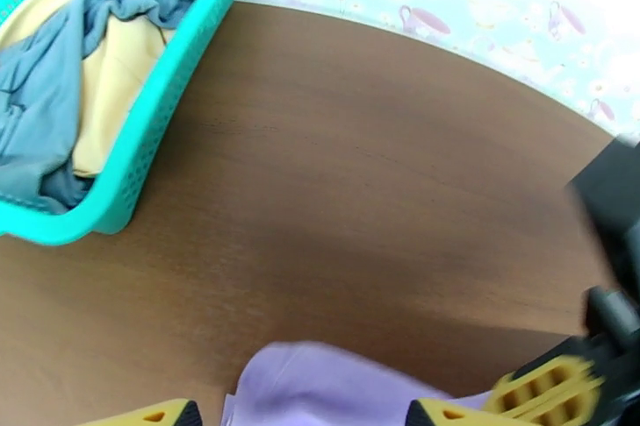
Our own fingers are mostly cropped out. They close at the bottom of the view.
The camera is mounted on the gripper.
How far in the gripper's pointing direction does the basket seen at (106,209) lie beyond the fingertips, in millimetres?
73 mm
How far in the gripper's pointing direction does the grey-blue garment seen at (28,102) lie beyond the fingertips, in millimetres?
193 mm
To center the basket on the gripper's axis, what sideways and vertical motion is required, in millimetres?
left by 90 mm, up by 27 mm
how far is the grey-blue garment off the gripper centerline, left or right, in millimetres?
left by 240 mm
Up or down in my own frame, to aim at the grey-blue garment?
up
